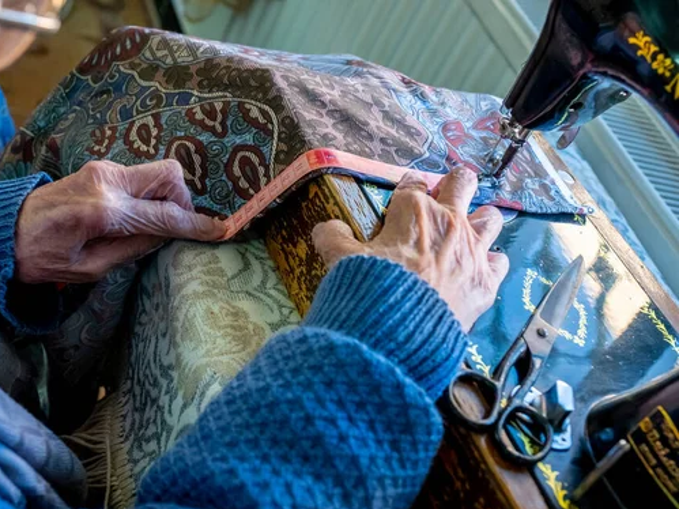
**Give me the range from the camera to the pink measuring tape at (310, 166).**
83.3 cm.

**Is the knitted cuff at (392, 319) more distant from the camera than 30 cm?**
Yes.

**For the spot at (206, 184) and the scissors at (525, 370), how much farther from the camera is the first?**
13.5 cm.

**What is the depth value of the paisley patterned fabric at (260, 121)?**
88.8 cm.

